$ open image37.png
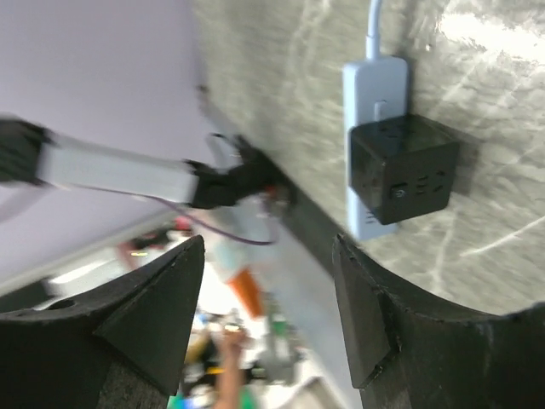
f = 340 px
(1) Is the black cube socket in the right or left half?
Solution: Right
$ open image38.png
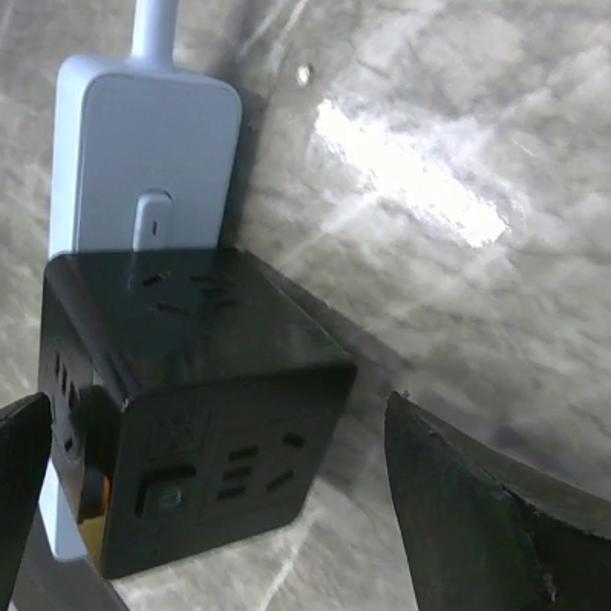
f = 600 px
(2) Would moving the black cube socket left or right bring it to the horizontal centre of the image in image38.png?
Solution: Right
